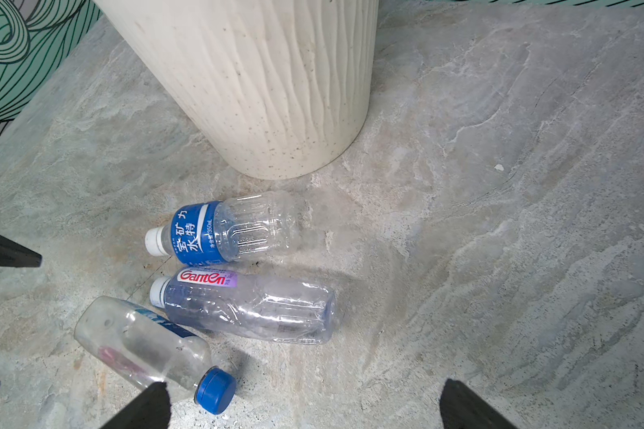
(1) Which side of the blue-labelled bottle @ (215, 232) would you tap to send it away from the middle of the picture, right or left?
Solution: right
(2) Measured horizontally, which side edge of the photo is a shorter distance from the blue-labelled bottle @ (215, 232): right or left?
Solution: left
